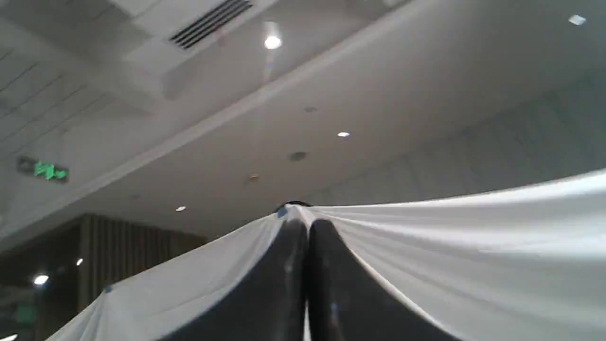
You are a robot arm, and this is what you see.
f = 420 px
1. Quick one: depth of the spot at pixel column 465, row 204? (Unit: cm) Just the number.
110.0
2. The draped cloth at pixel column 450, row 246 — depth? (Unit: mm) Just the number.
1060
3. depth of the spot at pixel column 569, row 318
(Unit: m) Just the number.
0.863
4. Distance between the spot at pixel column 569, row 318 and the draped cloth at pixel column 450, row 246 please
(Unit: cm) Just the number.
28.6
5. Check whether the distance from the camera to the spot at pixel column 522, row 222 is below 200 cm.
Yes.
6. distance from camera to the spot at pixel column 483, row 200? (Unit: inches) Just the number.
42.6
